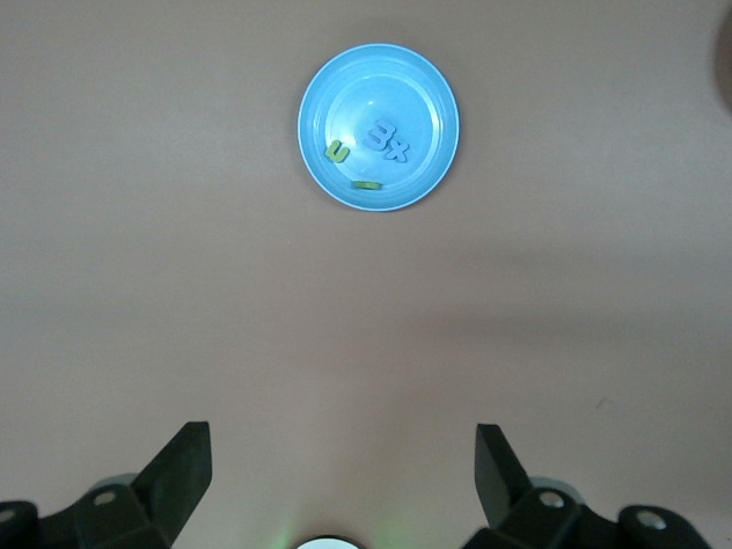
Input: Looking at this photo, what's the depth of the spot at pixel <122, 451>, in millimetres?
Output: 683 mm
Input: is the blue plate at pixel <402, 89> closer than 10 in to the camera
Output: No
